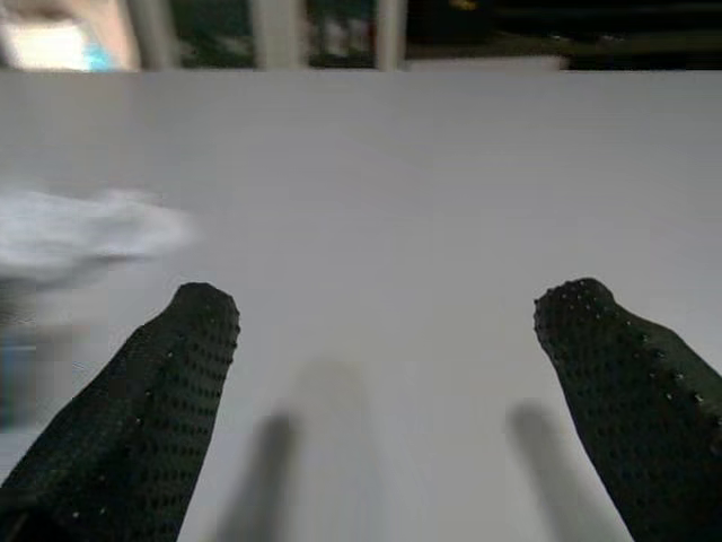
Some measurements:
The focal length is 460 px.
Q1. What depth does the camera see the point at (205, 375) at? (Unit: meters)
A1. It's 0.082 meters away.

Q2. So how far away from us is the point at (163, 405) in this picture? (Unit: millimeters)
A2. Depth: 66 millimeters.

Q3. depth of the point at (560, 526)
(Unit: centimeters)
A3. That's 11.0 centimeters.

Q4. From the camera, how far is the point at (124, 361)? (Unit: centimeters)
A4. 6.8 centimeters, roughly.

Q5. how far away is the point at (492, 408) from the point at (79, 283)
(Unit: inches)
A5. ~6.9 inches

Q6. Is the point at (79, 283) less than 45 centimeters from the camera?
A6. Yes.

